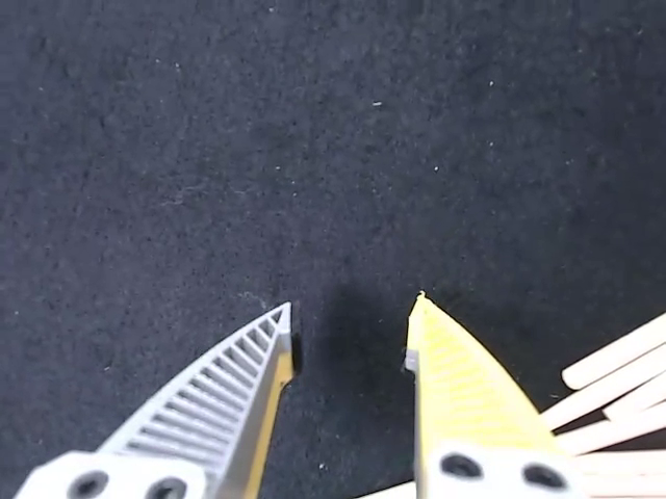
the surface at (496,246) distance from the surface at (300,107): 7 cm
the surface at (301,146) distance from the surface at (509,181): 6 cm
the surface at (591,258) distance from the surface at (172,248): 12 cm
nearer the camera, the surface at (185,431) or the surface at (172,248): the surface at (185,431)
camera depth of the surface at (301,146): 14 cm
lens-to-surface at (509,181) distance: 13 cm
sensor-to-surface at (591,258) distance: 13 cm
